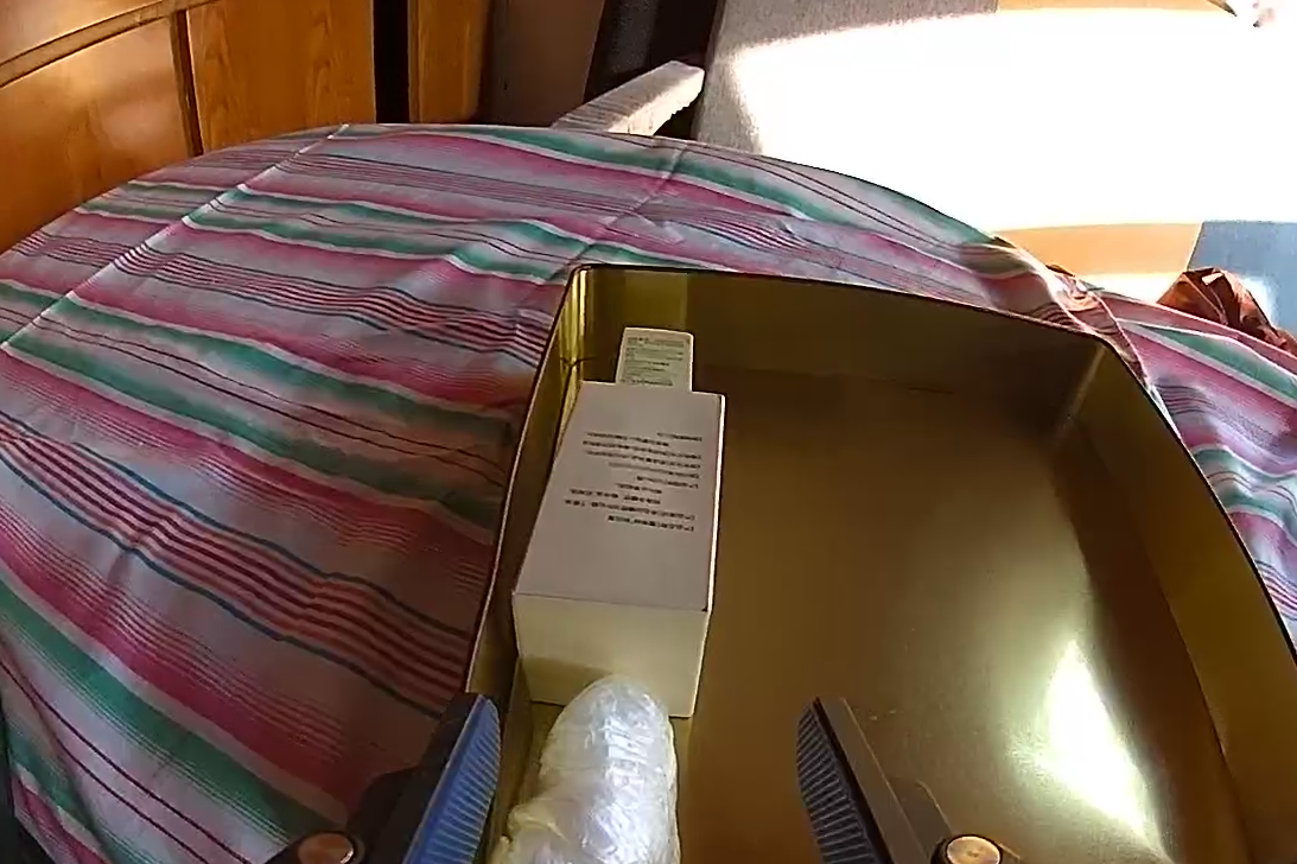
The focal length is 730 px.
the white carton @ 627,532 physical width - 1.9 inches
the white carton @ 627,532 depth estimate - 7.8 inches
